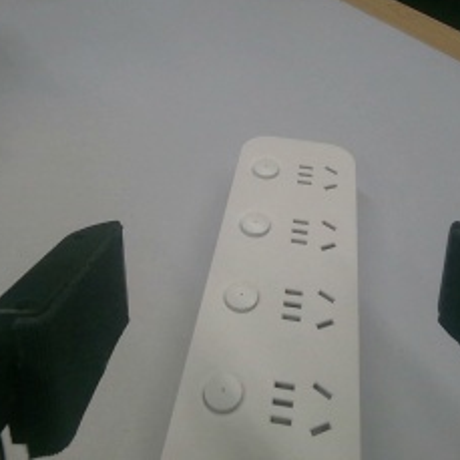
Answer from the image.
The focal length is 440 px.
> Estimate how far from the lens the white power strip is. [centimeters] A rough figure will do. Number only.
16
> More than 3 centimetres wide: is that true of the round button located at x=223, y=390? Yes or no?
No
